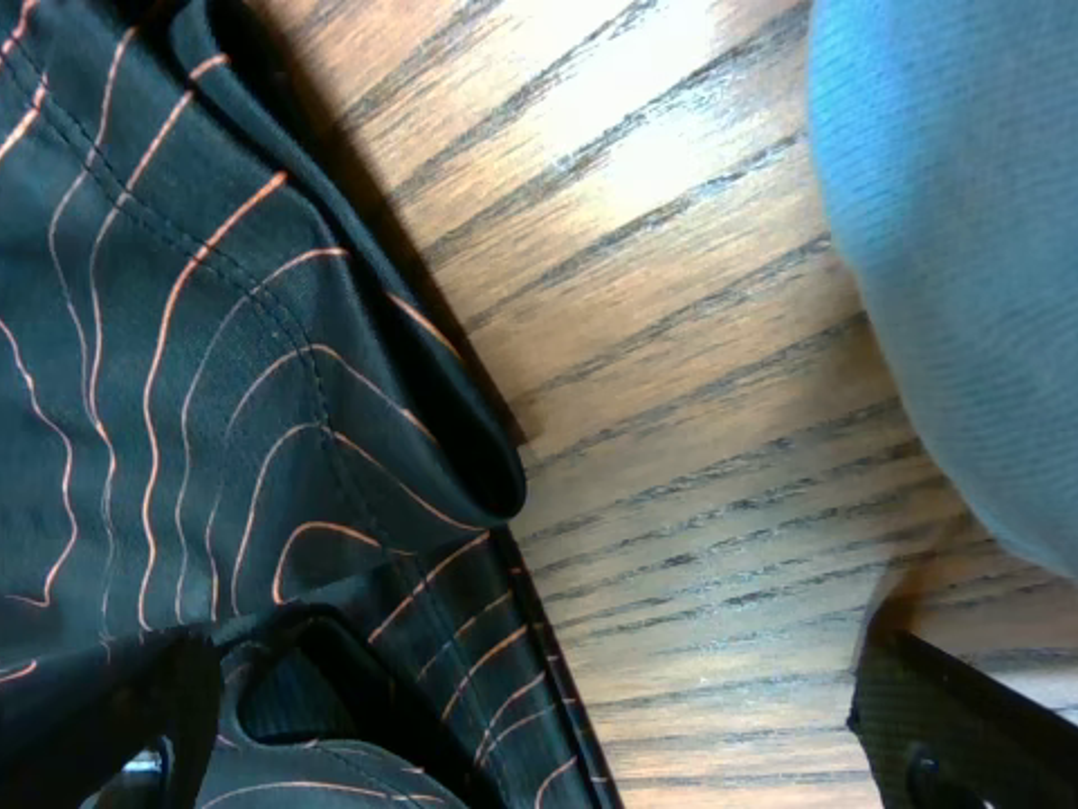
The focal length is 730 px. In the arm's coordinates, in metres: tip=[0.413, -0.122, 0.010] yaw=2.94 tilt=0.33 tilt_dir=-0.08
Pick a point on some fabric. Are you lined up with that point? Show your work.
Fabric: at (1040, 126)
Spot straight below the gripper: (570, 589)
Offset right in the picture: about 0.038 m
Offset up in the picture: about 0.068 m
Picture right, in the arm's axes = (cos(yaw), sin(yaw)) = (cos(2.94), sin(2.94)) = (-0.980, 0.200)
Picture up, in the arm's axes = (-sin(yaw), cos(yaw)) = (-0.200, -0.980)
Move = offset right * picture right + offset up * picture up = 0.038 * (-0.980, 0.200) + 0.068 * (-0.200, -0.980) = (-0.051, -0.059) m
New position = tip + move = (0.413, -0.122) + (-0.051, -0.059) = (0.362, -0.181) m
Distance to move = sqrt((-0.051)^2 + (-0.059)^2) = 0.078 m
Lined up (within 0.02 m)? 0.078 >= 0.02, so no
